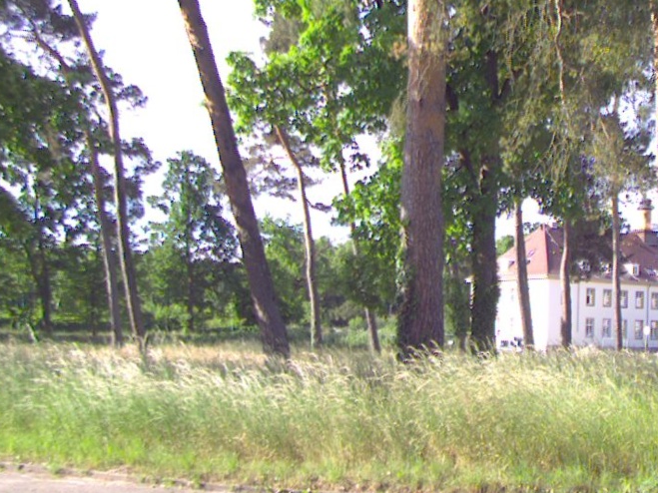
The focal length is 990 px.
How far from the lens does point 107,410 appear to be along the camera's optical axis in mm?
10723

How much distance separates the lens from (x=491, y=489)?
8622 mm

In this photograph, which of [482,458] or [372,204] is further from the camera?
[372,204]

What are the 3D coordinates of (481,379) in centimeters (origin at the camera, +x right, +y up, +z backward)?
(170, -142, -1078)

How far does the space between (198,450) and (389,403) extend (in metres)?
1.96

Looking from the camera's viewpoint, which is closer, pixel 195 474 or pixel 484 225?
pixel 195 474

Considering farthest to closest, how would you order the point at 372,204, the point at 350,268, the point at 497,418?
1. the point at 350,268
2. the point at 372,204
3. the point at 497,418

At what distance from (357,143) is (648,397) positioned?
13.8m

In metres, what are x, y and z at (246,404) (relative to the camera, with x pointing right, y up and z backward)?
(-0.83, -1.56, -10.16)

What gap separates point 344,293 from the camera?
22351 millimetres

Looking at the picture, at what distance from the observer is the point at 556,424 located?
9.12 metres

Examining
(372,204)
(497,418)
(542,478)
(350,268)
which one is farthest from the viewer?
(350,268)

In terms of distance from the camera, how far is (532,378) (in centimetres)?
1005

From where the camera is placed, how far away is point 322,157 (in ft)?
75.8

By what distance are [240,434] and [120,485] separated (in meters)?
1.31

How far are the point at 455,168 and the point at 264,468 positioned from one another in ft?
40.7

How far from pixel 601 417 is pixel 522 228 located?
1900 inches

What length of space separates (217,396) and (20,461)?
2.09 meters

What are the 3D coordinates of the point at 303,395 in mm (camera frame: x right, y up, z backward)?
(-266, -1547, -10590)

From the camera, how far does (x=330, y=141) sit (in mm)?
21597

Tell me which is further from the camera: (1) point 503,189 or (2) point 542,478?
(1) point 503,189

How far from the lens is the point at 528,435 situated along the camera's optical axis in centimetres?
910

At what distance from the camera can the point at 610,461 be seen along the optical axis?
351 inches
